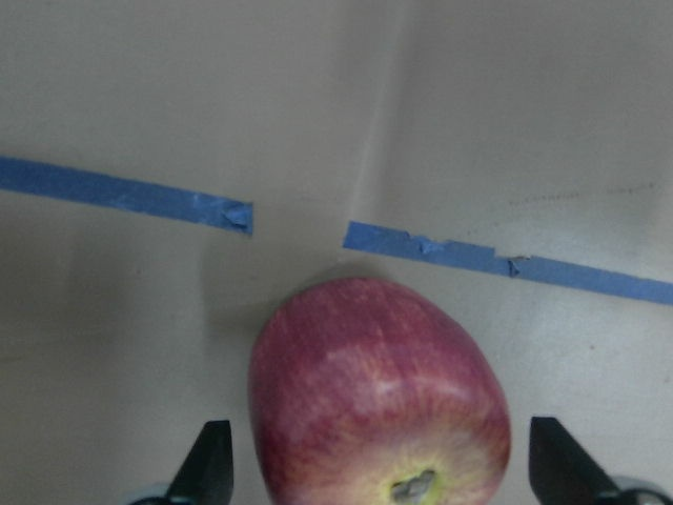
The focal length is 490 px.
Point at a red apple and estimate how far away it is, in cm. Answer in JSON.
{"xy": [380, 407], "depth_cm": 12.6}
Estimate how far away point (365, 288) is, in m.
0.154
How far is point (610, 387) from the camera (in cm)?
21.9
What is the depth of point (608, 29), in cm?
17.2
